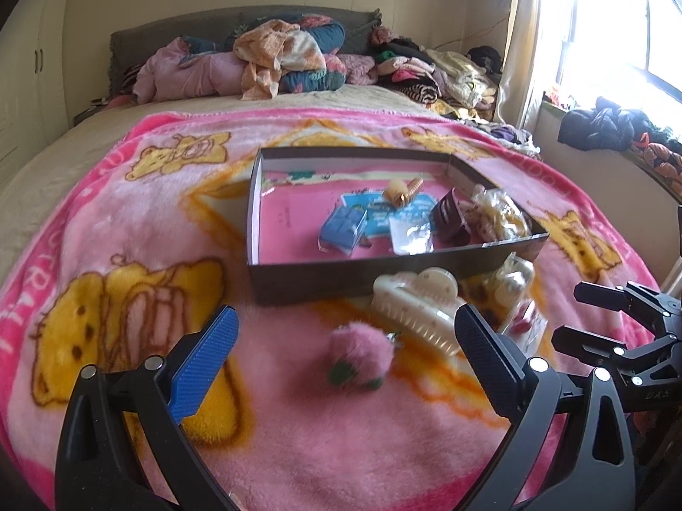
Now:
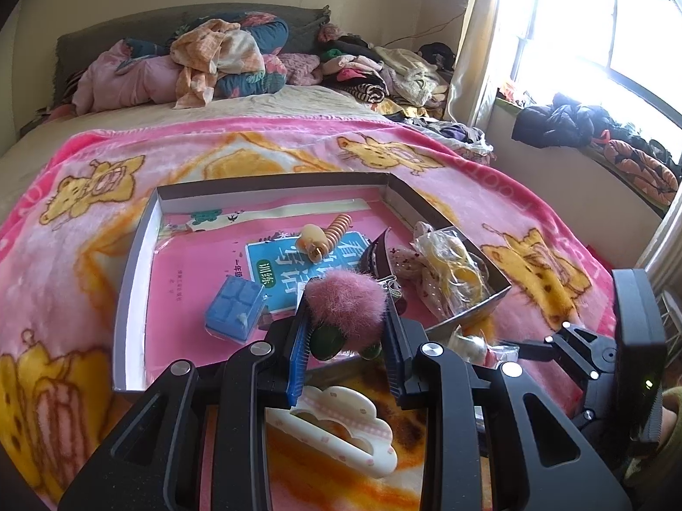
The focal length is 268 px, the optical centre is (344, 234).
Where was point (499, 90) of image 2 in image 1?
[545, 93]
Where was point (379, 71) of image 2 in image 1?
[431, 73]
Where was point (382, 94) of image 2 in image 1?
[435, 95]
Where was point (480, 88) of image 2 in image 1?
[527, 91]
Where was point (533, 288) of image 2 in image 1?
[569, 250]
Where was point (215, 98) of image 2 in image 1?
[280, 93]
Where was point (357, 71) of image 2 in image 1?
[410, 73]
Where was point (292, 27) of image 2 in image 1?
[346, 30]
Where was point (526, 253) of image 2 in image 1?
[564, 227]
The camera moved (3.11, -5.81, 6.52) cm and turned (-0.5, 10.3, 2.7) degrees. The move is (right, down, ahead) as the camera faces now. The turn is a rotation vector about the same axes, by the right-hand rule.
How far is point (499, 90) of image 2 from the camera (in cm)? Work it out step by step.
Match in image 1: (545, 93)
Lens distortion: too large to triangulate
Depth ≈ 148.7 cm
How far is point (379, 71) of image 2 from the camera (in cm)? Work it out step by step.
Match in image 1: (431, 73)
Lens distortion: too large to triangulate
Depth ≈ 146.9 cm
